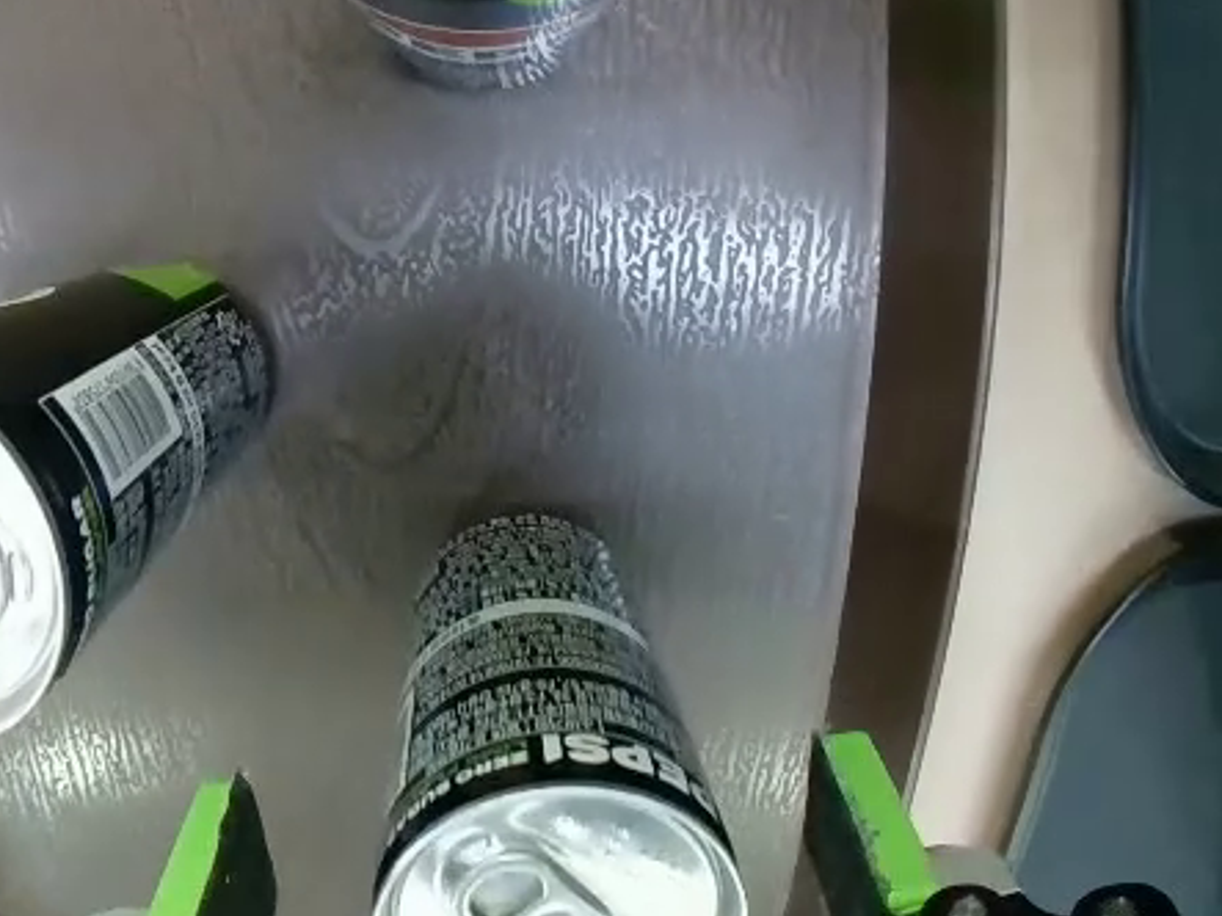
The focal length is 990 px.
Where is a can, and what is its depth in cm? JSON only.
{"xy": [558, 898], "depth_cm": 12.7}
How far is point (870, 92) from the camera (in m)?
0.203
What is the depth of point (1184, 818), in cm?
27.7
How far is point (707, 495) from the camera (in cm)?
23.4
